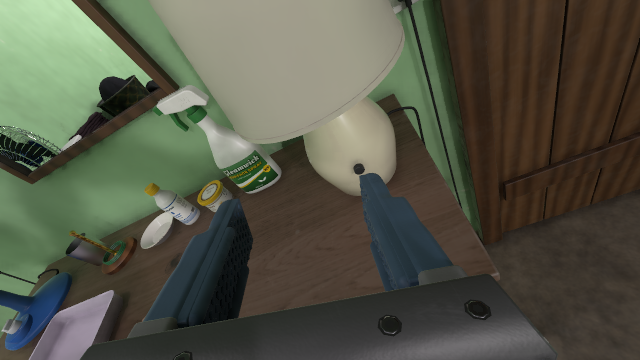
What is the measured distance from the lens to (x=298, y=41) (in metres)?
0.25

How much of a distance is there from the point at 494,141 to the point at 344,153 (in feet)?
1.74

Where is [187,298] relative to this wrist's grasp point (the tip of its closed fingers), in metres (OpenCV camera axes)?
(-0.033, 0.021, -0.065)

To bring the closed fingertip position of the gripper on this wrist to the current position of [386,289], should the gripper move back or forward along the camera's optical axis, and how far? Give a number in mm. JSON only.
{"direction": "back", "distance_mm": 46}

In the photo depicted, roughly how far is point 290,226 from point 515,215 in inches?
35.65

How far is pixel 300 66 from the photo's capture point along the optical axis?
262 millimetres

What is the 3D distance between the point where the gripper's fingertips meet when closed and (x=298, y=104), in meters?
0.16

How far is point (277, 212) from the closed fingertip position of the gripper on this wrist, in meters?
0.44

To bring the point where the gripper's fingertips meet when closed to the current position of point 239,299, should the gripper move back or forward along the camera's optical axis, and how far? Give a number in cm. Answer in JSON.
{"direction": "back", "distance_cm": 3.8}

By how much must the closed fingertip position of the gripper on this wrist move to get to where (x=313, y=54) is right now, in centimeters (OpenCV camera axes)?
(0.3, -13.2, 10.6)

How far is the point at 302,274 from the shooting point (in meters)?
0.46

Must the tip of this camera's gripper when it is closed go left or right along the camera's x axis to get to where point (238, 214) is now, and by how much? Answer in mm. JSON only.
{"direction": "left", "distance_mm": 32}

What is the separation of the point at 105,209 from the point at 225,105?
0.76 m

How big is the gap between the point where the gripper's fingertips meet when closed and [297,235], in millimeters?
377

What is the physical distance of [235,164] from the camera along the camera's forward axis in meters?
0.59

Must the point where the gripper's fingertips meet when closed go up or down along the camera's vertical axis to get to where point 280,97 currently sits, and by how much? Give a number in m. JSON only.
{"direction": "up", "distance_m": 0.099}

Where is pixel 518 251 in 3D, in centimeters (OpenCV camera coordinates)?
(73.9, 26.6, 103.8)

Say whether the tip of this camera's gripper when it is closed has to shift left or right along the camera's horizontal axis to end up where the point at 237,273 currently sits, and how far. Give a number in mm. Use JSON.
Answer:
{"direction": "left", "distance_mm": 28}

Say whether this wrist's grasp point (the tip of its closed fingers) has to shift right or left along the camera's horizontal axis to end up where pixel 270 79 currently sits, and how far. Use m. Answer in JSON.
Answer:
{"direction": "left", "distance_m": 0.039}

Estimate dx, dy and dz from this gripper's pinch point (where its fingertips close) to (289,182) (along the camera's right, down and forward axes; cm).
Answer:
(-6.0, -1.0, 47.4)
